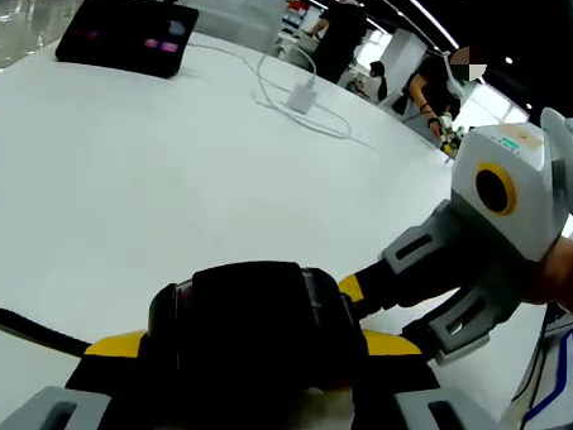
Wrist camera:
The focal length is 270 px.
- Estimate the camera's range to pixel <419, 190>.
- ~21.7 inches.
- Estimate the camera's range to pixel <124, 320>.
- ~4.7 inches.
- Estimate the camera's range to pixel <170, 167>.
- ~8.8 inches.
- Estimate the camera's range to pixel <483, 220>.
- ~4.7 inches.
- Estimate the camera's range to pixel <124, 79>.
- ~12.1 inches.
